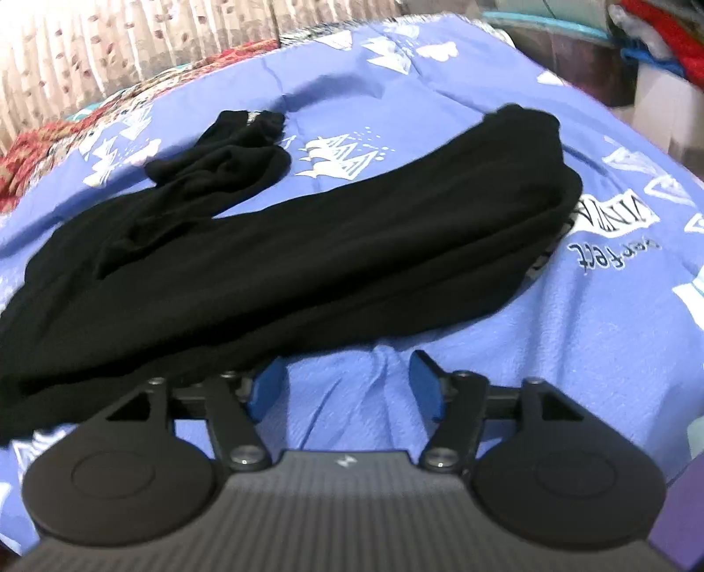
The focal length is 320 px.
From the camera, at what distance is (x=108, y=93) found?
0.926 meters

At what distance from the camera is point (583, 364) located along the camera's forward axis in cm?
11.1

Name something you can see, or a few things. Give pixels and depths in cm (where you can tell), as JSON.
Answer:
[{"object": "pants", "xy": [307, 246]}, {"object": "blue printed bedsheet", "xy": [593, 330], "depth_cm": 11.9}]

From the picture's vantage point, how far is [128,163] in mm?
464

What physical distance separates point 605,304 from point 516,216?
0.066 m

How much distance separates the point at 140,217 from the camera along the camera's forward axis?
287mm

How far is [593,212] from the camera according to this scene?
0.558 feet

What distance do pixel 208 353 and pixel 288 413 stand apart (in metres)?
0.053

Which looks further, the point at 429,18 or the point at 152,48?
the point at 152,48

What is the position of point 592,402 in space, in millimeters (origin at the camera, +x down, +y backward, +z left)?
(49, -100, -101)

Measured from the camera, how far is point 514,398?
80 mm

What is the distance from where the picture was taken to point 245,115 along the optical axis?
454 mm

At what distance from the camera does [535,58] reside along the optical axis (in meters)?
0.471

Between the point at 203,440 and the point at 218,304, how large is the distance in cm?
6.4

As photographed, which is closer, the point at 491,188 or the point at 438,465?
the point at 438,465

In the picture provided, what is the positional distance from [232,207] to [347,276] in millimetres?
196

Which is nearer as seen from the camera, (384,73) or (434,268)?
(434,268)

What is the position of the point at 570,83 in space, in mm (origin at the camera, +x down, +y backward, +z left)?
(-372, -422, -421)
